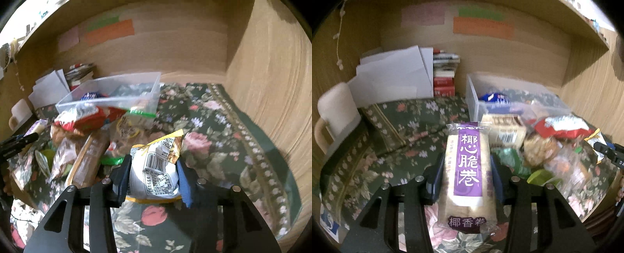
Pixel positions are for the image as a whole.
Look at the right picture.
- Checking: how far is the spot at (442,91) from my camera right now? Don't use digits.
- thirty-two centimetres
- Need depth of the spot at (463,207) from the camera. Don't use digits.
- seven centimetres
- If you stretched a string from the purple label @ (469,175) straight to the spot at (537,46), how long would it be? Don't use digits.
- forty-nine centimetres
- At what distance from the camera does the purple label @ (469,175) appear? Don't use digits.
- nine centimetres
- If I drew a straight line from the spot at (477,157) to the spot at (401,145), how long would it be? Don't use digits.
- fifteen centimetres
